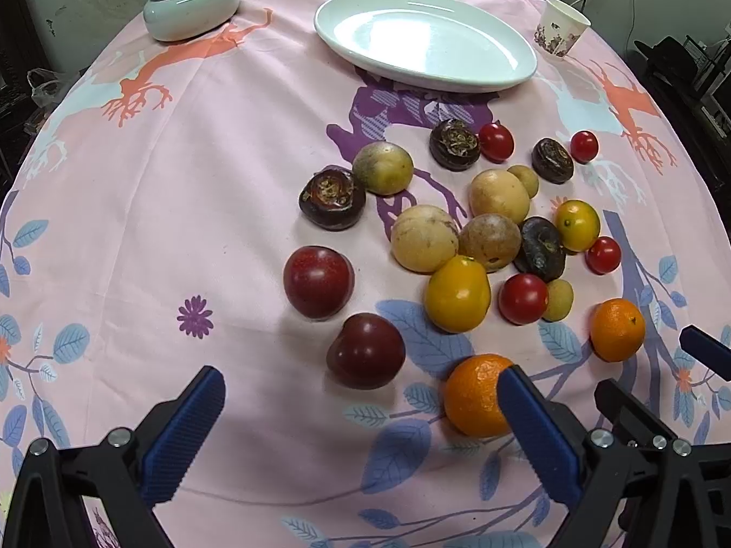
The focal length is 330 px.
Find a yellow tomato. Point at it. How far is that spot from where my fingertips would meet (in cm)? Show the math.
Where the fingertips would meet: at (359, 360), depth ~ 13.1 cm
Yellow tomato: at (457, 298), depth ~ 17.2 cm
Forward = object depth - fingertip depth = 17.2 - 13.1 = 4.1 cm
Right of the fingertips ~ 5.2 cm
Down from the fingertips ~ -2.1 cm
Distance = sqrt(forward**2 + right**2 + down**2) = sqrt(4.1**2 + 5.2**2 + (-2.1)**2) = 6.9 cm
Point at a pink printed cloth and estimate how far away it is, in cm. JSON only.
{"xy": [150, 225], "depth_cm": 21.0}
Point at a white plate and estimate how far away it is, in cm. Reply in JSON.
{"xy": [412, 37], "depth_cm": 31.9}
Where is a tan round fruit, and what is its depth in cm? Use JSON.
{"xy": [490, 238], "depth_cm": 18.4}
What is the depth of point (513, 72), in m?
0.295
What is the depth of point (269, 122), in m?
0.253
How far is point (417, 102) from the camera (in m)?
0.273
